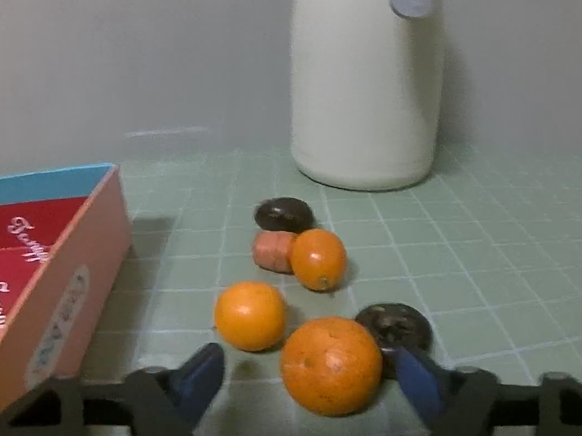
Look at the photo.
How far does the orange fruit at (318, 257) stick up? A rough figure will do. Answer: 0.03 m
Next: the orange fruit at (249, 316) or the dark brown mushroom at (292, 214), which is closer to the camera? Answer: the orange fruit
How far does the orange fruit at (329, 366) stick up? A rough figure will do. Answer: 0.04 m
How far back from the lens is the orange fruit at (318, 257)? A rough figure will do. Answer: 0.21 m
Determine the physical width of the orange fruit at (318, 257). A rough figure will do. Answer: 0.03 m
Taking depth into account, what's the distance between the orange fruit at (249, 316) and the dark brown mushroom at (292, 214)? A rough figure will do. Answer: 0.10 m
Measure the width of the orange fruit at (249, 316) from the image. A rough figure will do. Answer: 0.03 m
